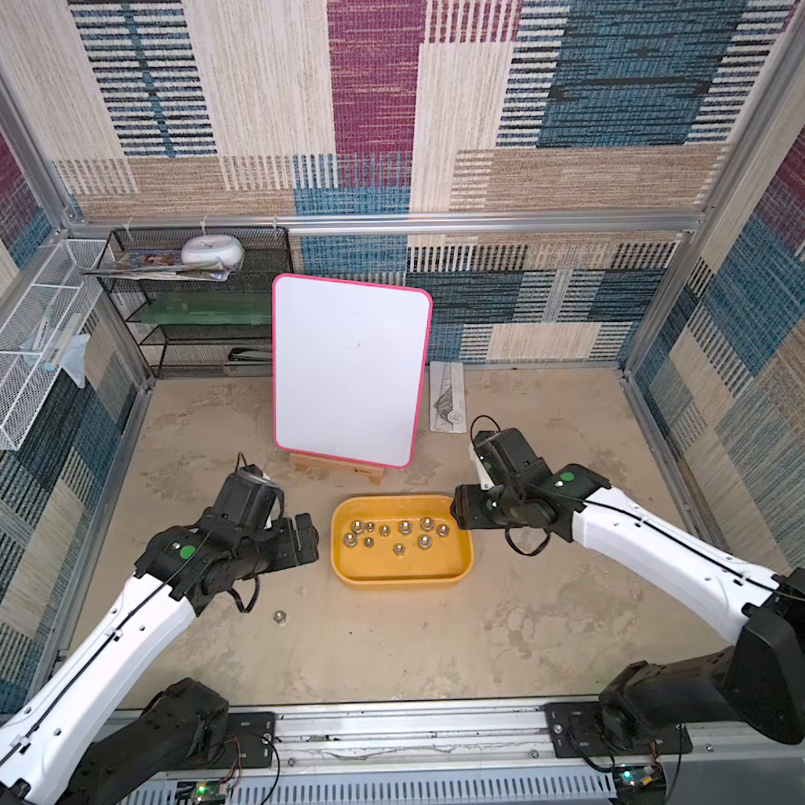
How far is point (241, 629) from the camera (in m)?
0.86
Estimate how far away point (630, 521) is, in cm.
53.0
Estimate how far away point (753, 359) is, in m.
0.88
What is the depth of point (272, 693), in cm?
79.4
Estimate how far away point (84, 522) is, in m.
1.01
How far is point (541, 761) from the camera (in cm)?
73.4
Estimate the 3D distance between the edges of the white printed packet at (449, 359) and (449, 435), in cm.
20.9
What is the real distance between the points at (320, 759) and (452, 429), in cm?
65.2
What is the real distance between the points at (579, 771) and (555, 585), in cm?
27.2
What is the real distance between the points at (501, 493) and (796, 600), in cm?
33.8
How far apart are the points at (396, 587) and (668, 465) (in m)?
0.67
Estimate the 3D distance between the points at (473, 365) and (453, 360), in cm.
5.9
